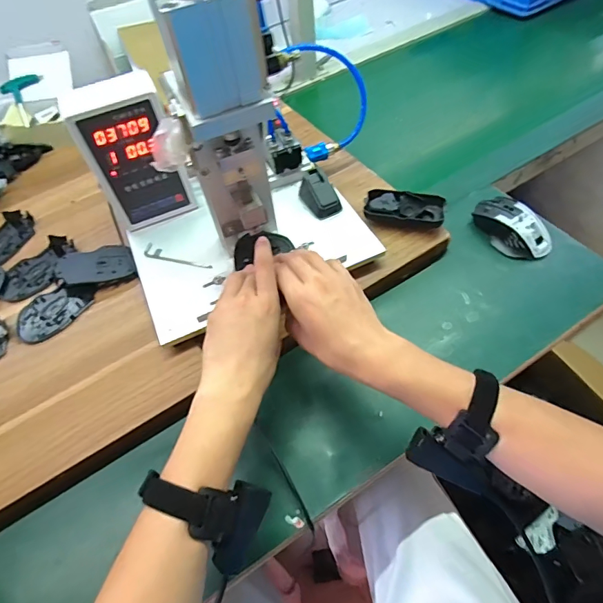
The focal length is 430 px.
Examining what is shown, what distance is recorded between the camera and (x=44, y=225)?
26.67 inches

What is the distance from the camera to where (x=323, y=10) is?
3.242 feet

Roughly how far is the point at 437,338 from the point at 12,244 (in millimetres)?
636

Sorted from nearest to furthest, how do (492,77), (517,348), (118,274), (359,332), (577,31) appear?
(359,332)
(517,348)
(118,274)
(577,31)
(492,77)

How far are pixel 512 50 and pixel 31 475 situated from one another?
1.380 metres

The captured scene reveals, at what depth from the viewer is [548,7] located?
0.966 metres

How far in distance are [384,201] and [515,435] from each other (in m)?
0.362

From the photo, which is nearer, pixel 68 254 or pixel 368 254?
pixel 368 254

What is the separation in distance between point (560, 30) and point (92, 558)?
1359 mm

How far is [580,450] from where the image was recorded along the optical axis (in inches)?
12.90

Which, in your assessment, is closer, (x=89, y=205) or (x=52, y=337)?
(x=52, y=337)

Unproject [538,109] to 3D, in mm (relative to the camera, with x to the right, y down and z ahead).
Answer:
(663, -538, 1202)

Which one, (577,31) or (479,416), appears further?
(577,31)

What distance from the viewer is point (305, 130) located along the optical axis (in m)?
0.764

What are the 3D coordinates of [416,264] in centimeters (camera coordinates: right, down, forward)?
(15.5, -5.0, 57.8)

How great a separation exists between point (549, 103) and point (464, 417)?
1162mm

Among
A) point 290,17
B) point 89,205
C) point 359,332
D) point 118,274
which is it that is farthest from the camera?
point 290,17

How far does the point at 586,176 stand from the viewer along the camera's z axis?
3.458 feet

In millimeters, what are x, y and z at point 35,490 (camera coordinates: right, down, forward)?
(-280, 199, 452)

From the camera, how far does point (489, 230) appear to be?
0.611m

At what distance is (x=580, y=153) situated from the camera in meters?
1.038

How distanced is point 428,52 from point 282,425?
125.4cm

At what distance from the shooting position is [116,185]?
555mm
